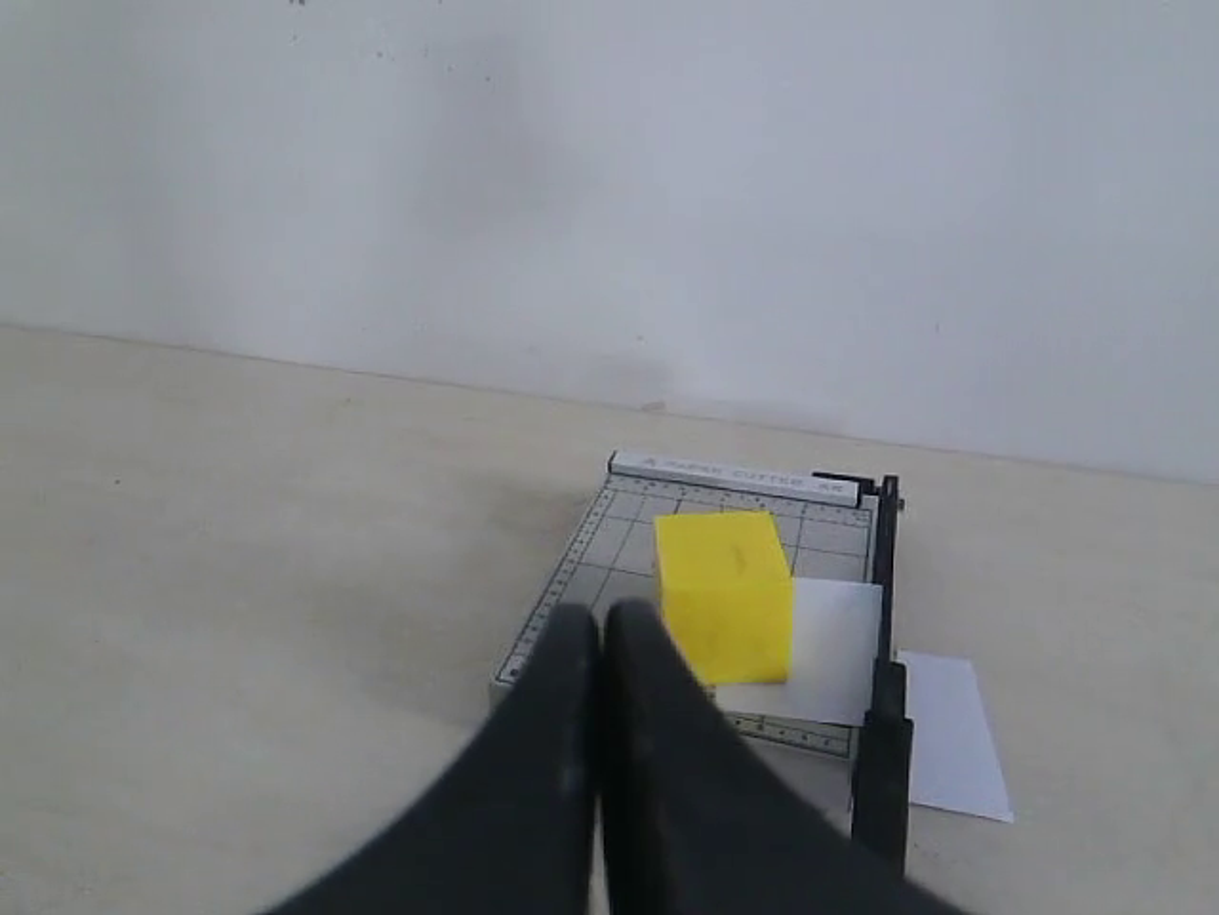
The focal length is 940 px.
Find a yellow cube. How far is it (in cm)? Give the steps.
Position in the image: (720, 563)
Edges: (722, 513), (730, 680)
Apparent size = sqrt((730 - 722)**2 + (680 - 513)**2) = 167 px
True size ~ 8.2 cm
Depth = focal length * true size / apparent size = 940 * 8.2 / 167 = 46.2 cm
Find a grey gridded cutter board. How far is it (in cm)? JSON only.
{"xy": [823, 515], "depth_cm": 59.0}
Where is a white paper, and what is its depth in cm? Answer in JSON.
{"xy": [955, 767], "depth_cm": 46.4}
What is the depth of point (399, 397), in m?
0.833
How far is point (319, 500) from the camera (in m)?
0.689
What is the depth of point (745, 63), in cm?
63.5
